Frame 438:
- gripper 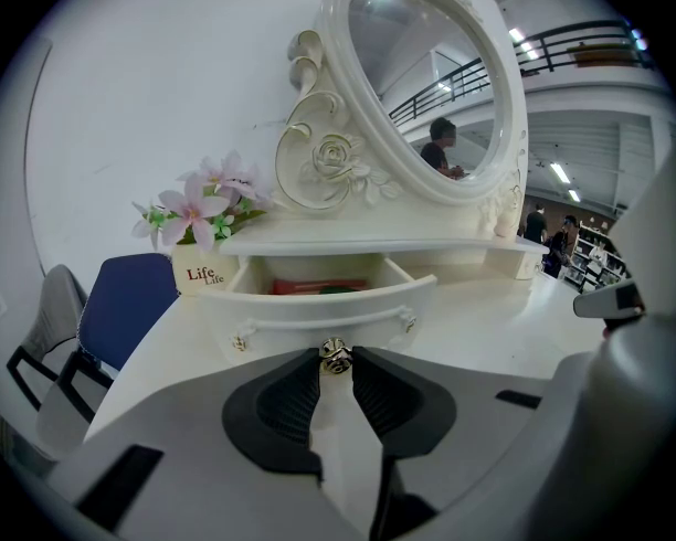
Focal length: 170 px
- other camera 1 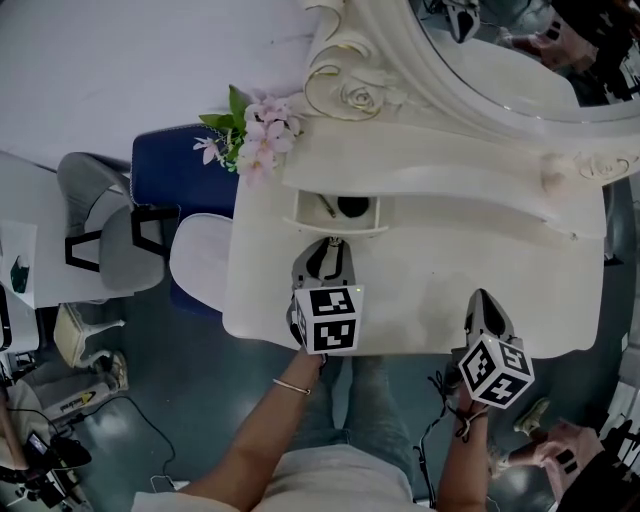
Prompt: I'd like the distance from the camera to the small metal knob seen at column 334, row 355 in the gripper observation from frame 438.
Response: 102mm

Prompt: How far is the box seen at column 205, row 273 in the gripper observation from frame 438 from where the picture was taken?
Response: 190mm

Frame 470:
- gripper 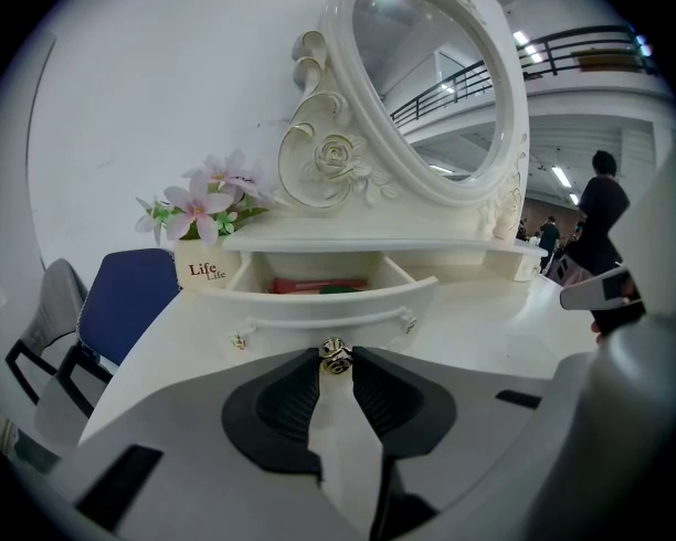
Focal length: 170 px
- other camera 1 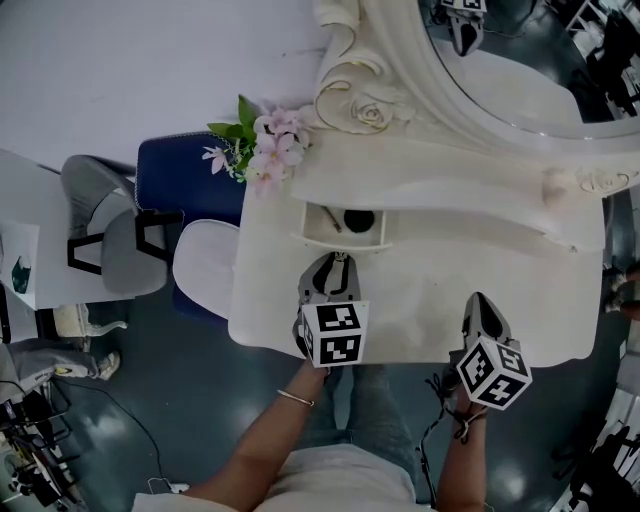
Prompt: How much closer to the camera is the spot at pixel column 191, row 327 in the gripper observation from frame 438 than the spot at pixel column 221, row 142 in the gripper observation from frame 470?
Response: 49mm

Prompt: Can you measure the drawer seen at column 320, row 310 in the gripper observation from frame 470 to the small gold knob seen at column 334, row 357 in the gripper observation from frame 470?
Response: 33mm

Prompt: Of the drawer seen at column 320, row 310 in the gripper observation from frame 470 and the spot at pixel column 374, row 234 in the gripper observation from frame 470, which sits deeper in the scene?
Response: the spot at pixel column 374, row 234 in the gripper observation from frame 470

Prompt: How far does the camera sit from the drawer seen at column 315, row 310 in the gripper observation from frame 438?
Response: 100mm

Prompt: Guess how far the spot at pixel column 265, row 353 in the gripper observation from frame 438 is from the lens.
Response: 106mm

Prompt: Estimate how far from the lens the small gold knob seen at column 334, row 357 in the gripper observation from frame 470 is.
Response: 102mm

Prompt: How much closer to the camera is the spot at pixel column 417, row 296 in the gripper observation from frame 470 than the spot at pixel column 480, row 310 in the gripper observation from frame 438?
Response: 86mm

